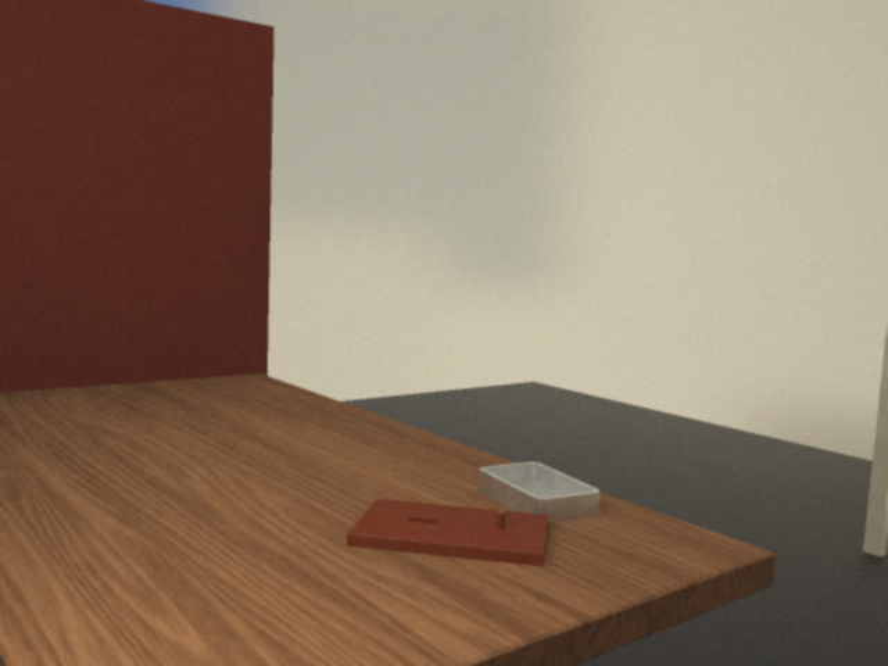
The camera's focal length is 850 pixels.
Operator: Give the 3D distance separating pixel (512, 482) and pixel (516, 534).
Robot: 16.5 cm
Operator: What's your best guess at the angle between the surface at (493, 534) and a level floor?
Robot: 1 degree
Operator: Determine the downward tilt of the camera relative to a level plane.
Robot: 7 degrees
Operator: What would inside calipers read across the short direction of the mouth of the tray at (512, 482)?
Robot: 6.1 cm
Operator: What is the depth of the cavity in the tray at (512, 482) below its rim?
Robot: 1.7 cm
